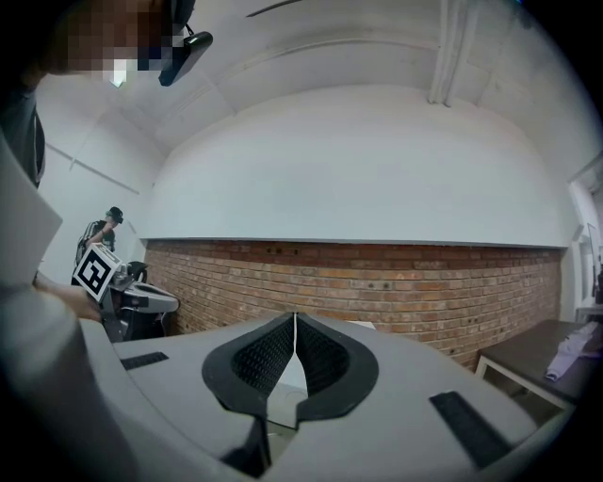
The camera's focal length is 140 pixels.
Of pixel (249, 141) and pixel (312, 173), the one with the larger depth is pixel (249, 141).
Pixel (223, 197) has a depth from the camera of 102.9 centimetres.
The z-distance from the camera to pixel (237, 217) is 93.4 centimetres.
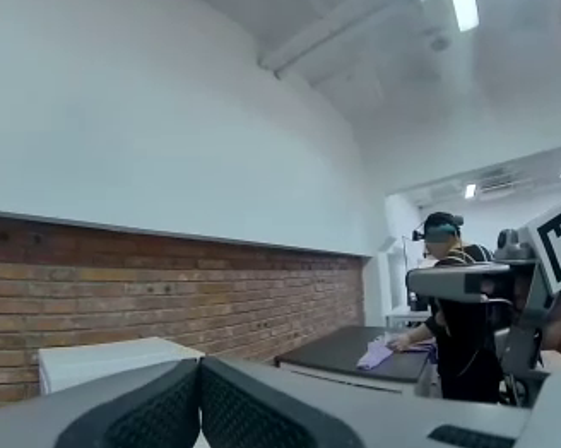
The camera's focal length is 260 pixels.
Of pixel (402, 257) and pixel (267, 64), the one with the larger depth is pixel (402, 257).
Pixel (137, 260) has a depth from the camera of 94.9 centimetres.
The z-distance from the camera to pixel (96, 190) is 72.6 centimetres.
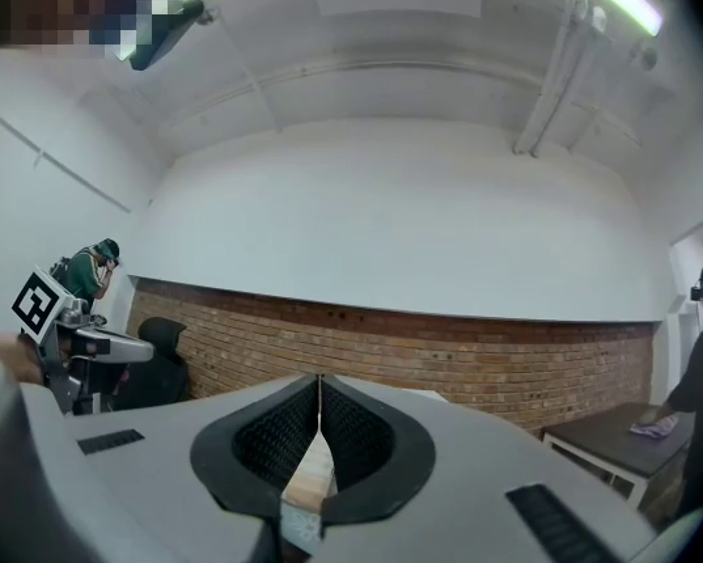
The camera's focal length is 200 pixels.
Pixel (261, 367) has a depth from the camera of 119.1 centimetres.
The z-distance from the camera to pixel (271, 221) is 131.4 centimetres.
